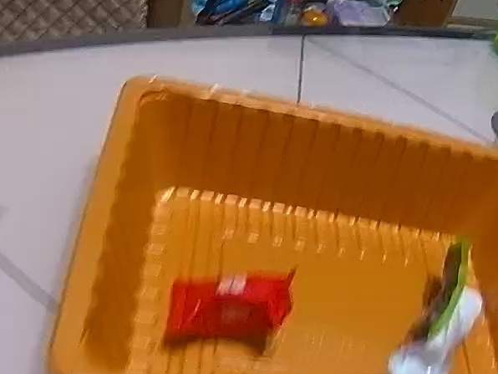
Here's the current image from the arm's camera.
Prompt: What does the red snack at (241, 308) measure across?
[1] 19 mm
[2] 32 mm
[3] 94 mm
[4] 55 mm
Response: [2]

Prompt: I want to know how far the red snack at (241, 308) is from the camera.
[1] 315 mm
[2] 173 mm
[3] 95 mm
Response: [1]

Prompt: What's the end-to-end length of the red snack at (241, 308)?
[1] 64 mm
[2] 30 mm
Response: [1]

